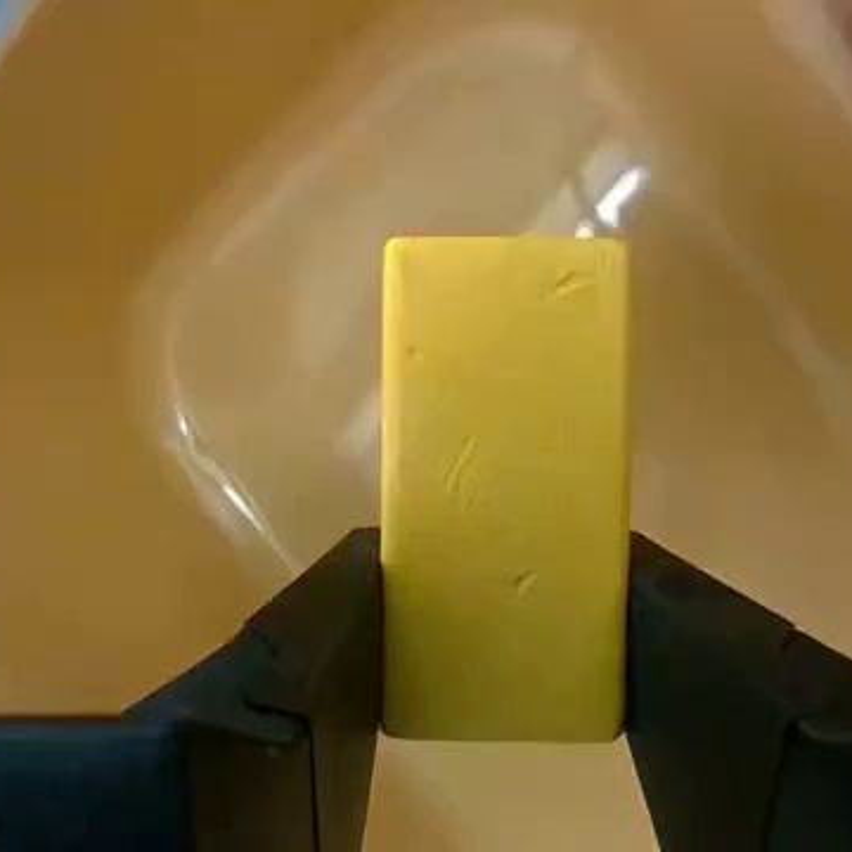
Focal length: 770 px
> Looking at the yellow block, how wide is it?
A. 4.8 centimeters
B. 2.8 centimeters
B.
> Need depth of the yellow block from the camera.
A. 16.0 centimeters
B. 4.7 centimeters
C. 2.6 centimeters
D. 8.7 centimeters
D.
> What would a ruler say the yellow block is, lengthwise?
A. 5.7 centimeters
B. 2.6 centimeters
A.
